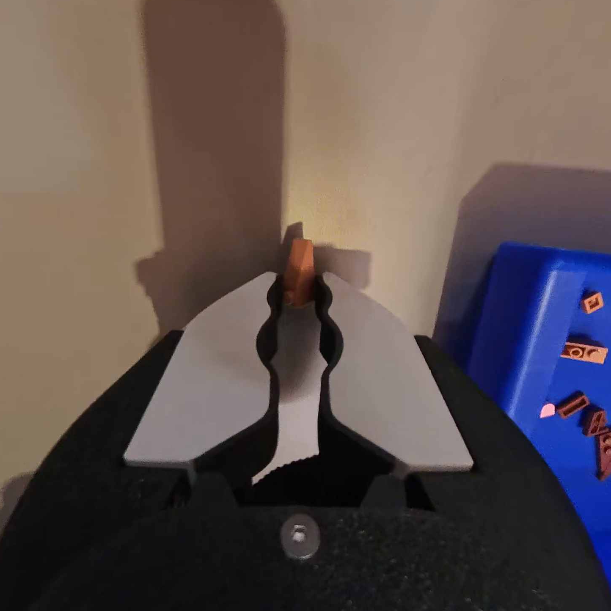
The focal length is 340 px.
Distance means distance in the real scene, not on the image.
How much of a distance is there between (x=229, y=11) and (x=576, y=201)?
0.16 meters

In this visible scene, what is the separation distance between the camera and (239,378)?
0.08 meters

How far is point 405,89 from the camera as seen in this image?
0.13 metres

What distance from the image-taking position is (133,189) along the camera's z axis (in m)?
0.13

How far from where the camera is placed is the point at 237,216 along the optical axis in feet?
0.45

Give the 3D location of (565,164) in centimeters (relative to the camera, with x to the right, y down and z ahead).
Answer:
(11.0, -6.0, 14.6)

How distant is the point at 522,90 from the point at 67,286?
0.20 m

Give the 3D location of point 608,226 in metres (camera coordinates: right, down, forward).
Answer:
(0.138, -0.036, 0.158)

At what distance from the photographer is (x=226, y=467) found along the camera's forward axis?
0.07 metres

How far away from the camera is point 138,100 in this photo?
119mm

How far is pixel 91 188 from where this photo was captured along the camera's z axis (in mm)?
127

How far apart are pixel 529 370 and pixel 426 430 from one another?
71 millimetres

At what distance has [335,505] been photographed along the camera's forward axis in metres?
0.19

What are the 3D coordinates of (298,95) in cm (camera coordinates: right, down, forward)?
(-0.3, -7.8, 12.5)

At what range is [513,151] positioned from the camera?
141 millimetres
